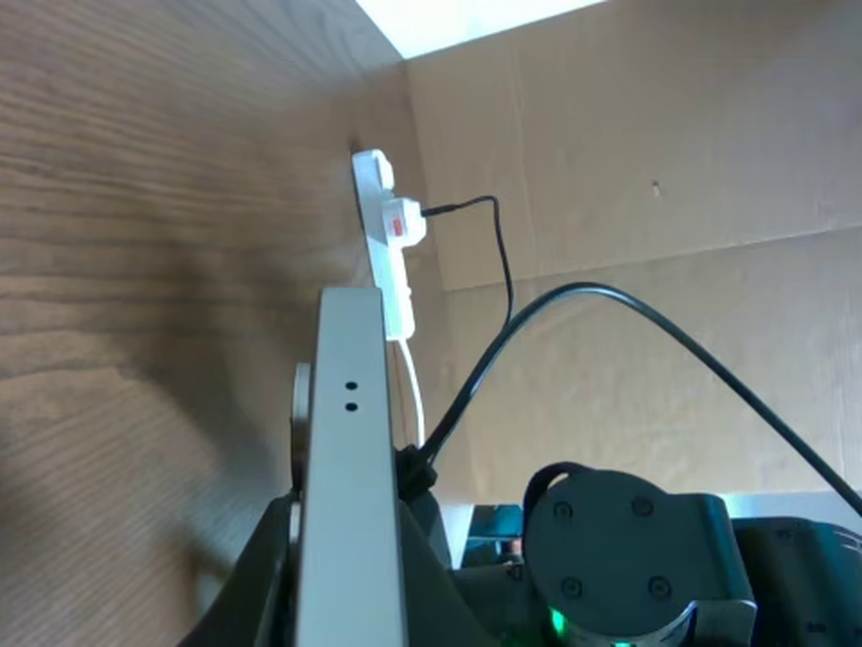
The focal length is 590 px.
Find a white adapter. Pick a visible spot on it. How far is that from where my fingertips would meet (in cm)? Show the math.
Where the fingertips would meet: pixel (350, 530), depth ≈ 9.5 cm
White adapter: pixel (390, 214), depth ≈ 61.5 cm
Ahead = object depth - fingertip depth = 61.5 - 9.5 = 52.0 cm
Right of the fingertips ≈ 3.7 cm
Down from the fingertips ≈ -14.9 cm
Straight-line distance = √(ahead² + right² + down²) = √(52.0² + 3.7² + (-14.9)²) = 54.2 cm
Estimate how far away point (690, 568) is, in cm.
18.8
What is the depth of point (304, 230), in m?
0.481
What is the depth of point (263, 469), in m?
0.360
